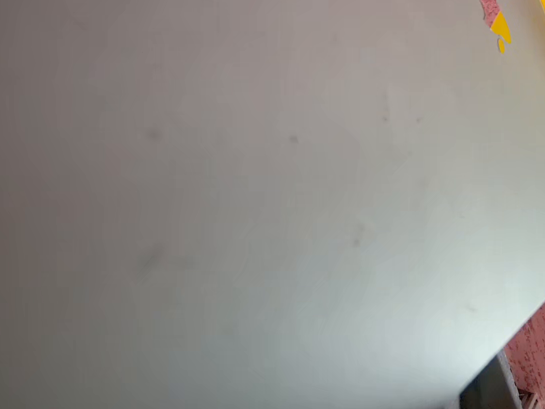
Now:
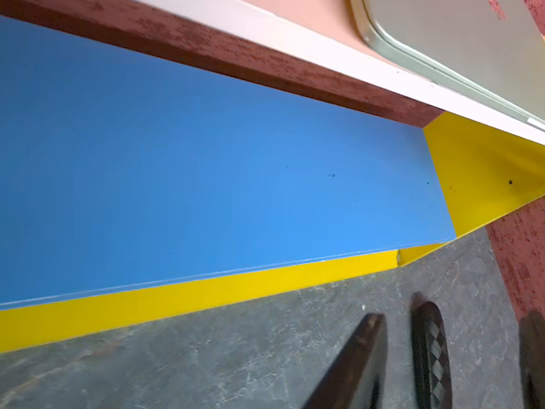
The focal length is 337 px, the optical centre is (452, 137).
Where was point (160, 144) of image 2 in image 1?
out of view
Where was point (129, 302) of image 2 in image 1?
out of view
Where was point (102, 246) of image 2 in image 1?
out of view
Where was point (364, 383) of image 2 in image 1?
on the gripper
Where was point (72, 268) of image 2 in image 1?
out of view
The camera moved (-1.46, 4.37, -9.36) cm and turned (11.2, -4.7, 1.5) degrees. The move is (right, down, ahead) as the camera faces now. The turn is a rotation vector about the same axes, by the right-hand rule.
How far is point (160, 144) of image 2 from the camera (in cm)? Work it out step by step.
Match in image 1: out of view, so can't triangulate
Depth by eye ~ 29.4 cm
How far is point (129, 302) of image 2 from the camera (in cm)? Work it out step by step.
Match in image 1: out of view, so can't triangulate
Depth by eye ~ 33.4 cm
